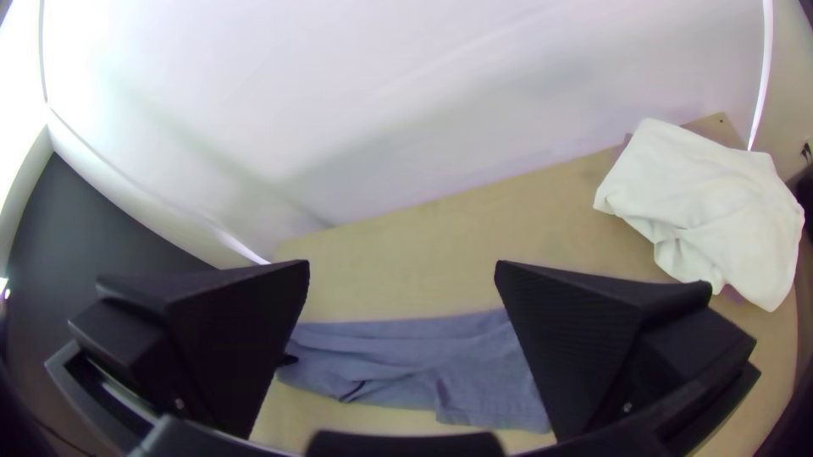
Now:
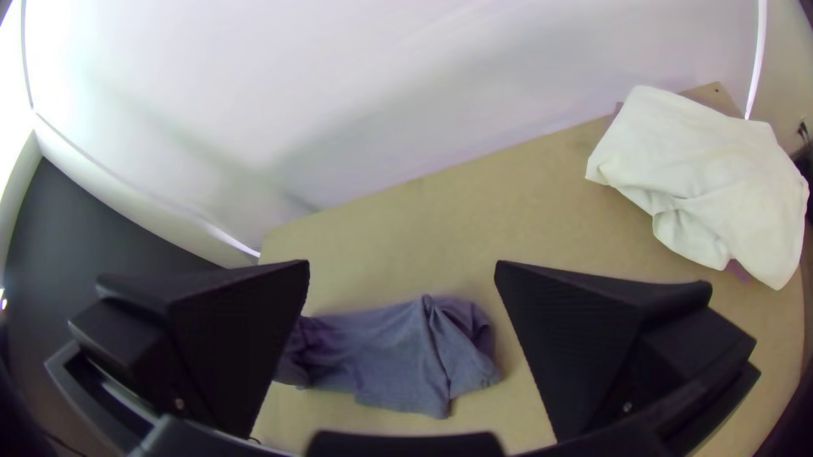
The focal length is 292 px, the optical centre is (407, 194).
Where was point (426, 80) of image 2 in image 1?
[445, 107]
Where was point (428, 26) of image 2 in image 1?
[449, 55]
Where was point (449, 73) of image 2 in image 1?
[467, 100]
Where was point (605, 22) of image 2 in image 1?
[618, 55]
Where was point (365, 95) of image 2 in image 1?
[385, 117]
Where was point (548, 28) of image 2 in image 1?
[563, 60]
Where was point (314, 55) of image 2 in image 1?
[338, 76]
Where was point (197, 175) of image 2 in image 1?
[212, 183]
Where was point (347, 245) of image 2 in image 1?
[360, 262]
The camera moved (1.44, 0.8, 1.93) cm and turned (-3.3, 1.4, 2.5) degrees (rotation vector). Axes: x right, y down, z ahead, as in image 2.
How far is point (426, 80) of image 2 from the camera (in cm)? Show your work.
Match in image 1: (445, 107)
Lens distortion: small
With the camera's turn undone = (445, 107) rotated by (3.3, -1.4, -2.5) degrees = (434, 87)
Disparity in x = 434 - 426 = 8 px, too small to triangulate
Depth by eye ≈ 46.5 cm
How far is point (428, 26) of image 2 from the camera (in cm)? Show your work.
Match in image 1: (449, 55)
Lens distortion: too large to triangulate
Depth by eye ≈ 37.8 cm
